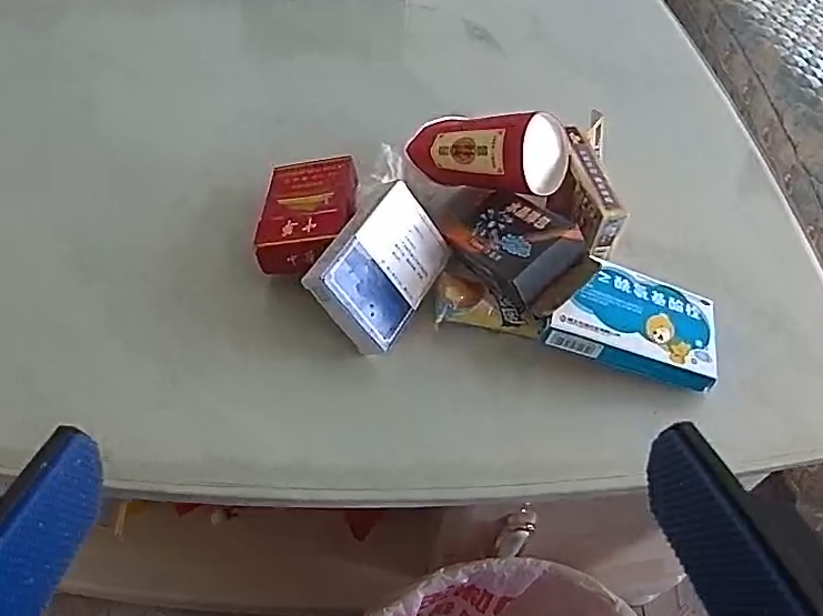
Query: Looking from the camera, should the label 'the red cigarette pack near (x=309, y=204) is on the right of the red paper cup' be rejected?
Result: yes
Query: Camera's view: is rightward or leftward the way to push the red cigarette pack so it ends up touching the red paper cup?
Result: rightward
